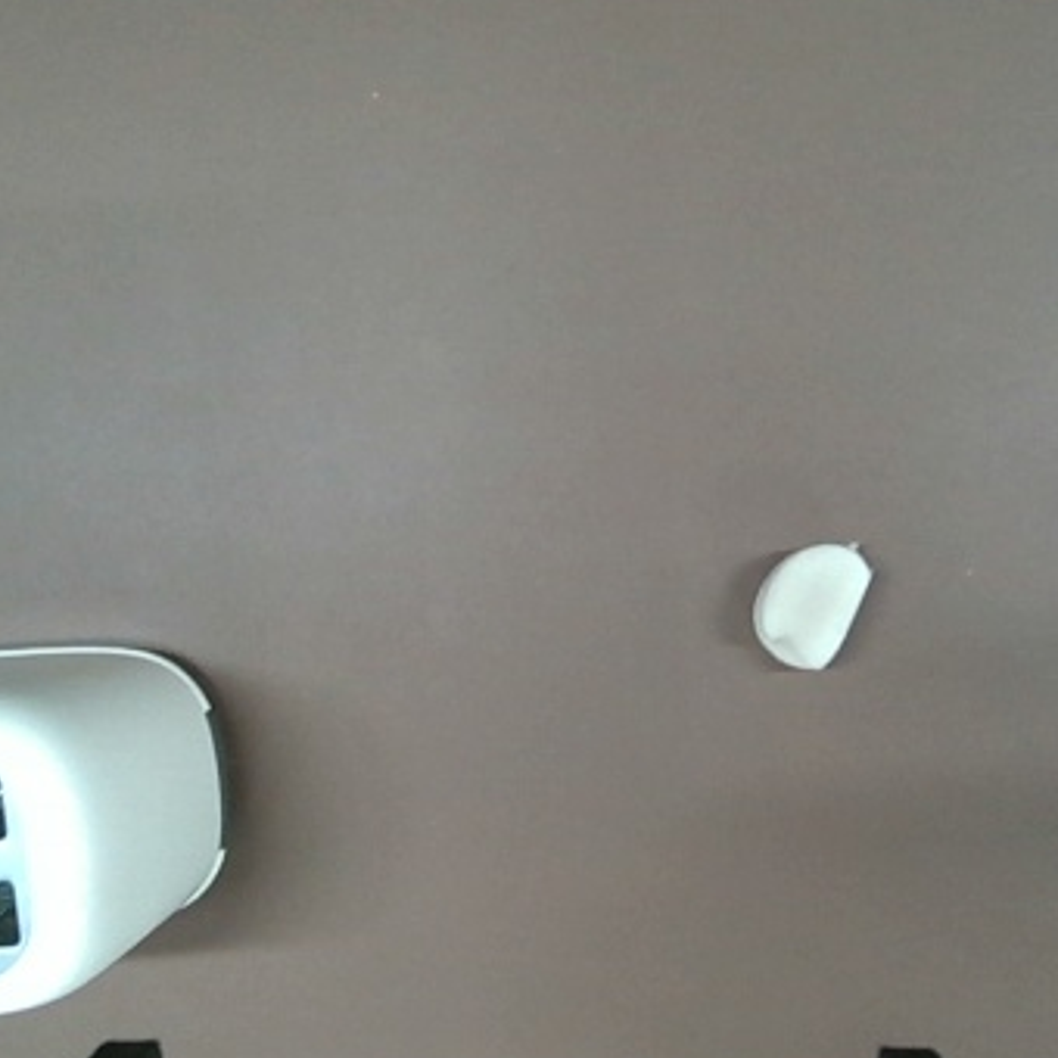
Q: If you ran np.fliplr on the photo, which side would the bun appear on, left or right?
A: Left.
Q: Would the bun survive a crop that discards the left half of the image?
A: Yes.
